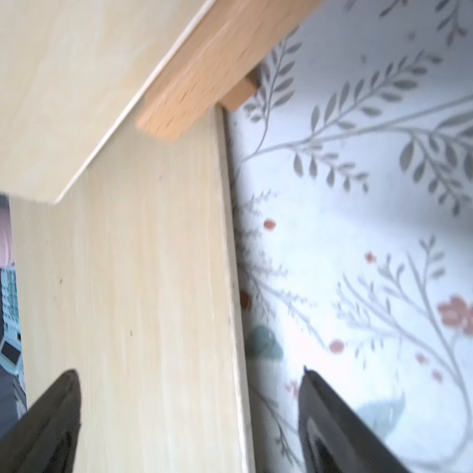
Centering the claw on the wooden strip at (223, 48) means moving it 9 mm to the right and 87 mm up.
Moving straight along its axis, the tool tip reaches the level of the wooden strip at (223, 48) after 51 mm.
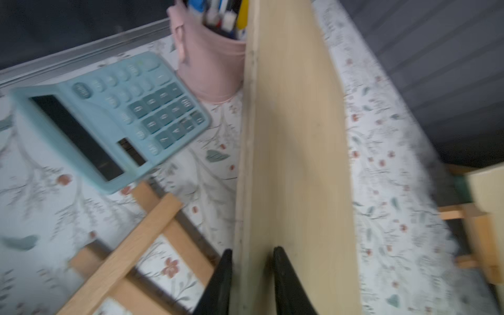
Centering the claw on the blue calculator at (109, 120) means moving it 153 mm to the left and 36 mm up.
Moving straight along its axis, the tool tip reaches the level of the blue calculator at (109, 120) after 124 mm.
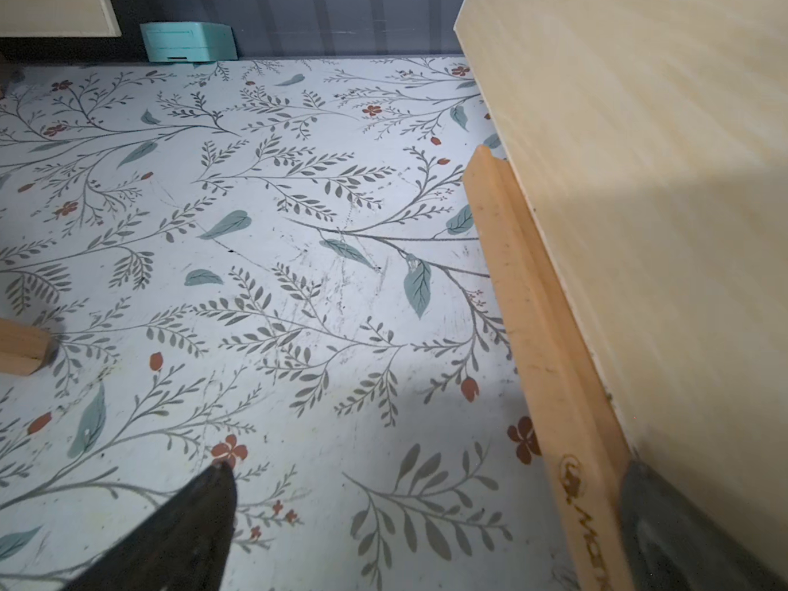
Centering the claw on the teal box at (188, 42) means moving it 226 mm to the left and 101 mm up.
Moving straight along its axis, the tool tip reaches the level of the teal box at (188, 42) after 338 mm.
